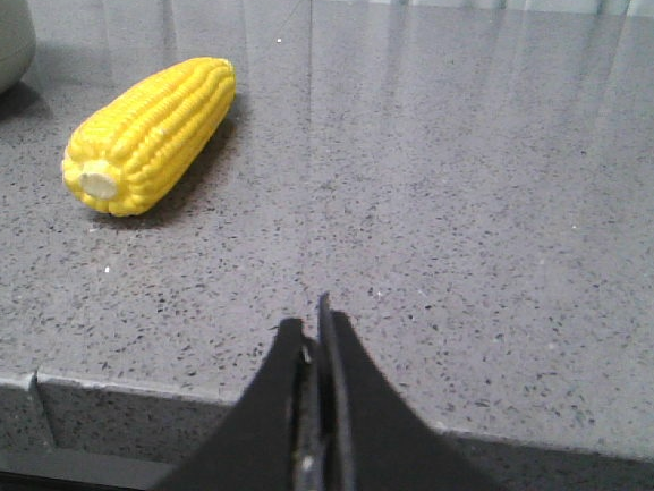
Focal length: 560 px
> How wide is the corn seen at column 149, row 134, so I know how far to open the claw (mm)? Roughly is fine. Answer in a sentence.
The corn seen at column 149, row 134 has a width of 48 mm.
